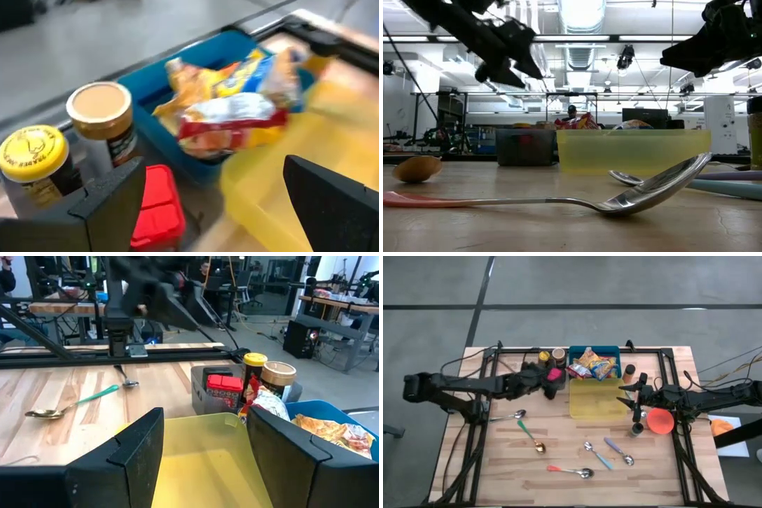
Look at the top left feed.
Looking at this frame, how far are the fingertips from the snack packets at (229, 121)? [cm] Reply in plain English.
The snack packets at (229, 121) lies roughly 13.0 cm from the fingertips.

